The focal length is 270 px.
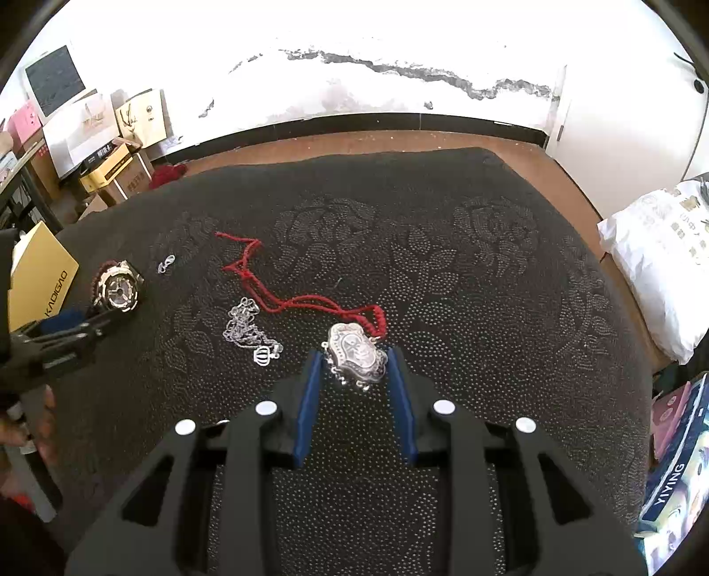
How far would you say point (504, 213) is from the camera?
0.232m

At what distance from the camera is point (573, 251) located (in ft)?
0.660

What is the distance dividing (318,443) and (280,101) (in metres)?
1.509

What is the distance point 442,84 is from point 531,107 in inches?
21.99

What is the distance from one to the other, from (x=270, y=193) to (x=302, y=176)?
0.138 feet

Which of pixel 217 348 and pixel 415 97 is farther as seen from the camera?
pixel 415 97

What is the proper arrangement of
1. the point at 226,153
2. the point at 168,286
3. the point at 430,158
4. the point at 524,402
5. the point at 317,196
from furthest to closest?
the point at 226,153 → the point at 430,158 → the point at 317,196 → the point at 168,286 → the point at 524,402

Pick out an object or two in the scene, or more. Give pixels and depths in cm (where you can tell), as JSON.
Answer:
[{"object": "red bead bracelet", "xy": [95, 289]}, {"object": "small silver charm", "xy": [166, 263], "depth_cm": 22.7}, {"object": "watch", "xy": [116, 290]}]

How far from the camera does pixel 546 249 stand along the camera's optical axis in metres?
0.204

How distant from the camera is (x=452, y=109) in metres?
1.146

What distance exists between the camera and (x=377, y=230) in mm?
226

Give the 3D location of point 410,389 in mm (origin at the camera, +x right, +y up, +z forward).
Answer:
(18, -33, 85)

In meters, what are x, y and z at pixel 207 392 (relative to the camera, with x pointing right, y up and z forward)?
(-0.101, -0.070, 0.156)

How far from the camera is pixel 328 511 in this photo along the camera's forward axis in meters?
0.113

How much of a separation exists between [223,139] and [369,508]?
67.67 inches

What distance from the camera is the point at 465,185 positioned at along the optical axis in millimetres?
260

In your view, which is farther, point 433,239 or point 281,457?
point 433,239

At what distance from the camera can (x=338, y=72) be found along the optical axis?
1.015m
